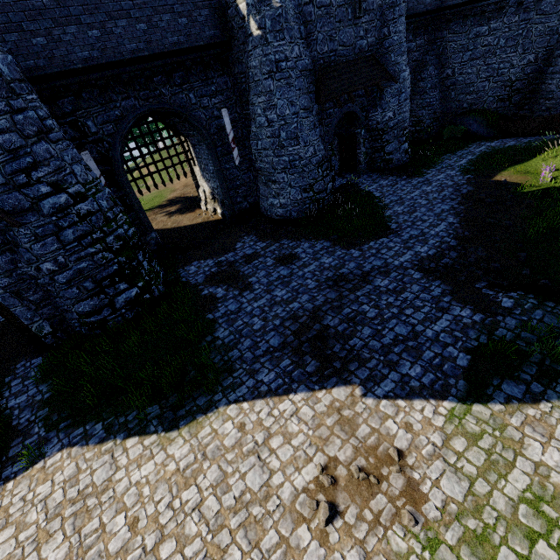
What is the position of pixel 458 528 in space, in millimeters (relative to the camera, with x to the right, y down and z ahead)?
(3133, 4358, 4902)

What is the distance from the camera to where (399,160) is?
1959 centimetres

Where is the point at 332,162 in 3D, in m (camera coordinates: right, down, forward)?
(3.18, -7.18, 17.09)

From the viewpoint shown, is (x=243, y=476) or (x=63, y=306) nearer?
(x=243, y=476)

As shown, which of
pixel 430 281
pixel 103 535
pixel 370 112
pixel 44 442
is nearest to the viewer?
pixel 103 535

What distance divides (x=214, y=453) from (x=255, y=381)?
80.6 inches

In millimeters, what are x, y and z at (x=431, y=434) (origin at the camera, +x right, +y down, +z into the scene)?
(3306, 3363, 6098)

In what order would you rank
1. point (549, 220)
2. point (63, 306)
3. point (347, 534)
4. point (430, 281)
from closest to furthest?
point (347, 534) < point (430, 281) < point (63, 306) < point (549, 220)

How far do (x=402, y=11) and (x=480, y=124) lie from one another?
34.7 ft

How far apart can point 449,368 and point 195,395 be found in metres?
7.03

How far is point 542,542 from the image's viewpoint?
15.1 feet

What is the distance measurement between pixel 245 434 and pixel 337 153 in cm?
1939

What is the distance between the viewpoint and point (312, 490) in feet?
18.7

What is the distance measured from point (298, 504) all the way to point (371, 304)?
6014 mm

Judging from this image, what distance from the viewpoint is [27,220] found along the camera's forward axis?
8.99m

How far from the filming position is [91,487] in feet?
21.8

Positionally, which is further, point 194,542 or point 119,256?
point 119,256

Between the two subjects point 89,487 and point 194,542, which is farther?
point 89,487

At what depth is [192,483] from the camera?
20.4 feet

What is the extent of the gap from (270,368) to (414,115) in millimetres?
23989

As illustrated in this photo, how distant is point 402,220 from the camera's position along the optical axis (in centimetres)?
1372

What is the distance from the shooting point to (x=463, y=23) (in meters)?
19.4

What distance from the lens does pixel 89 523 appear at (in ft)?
19.8
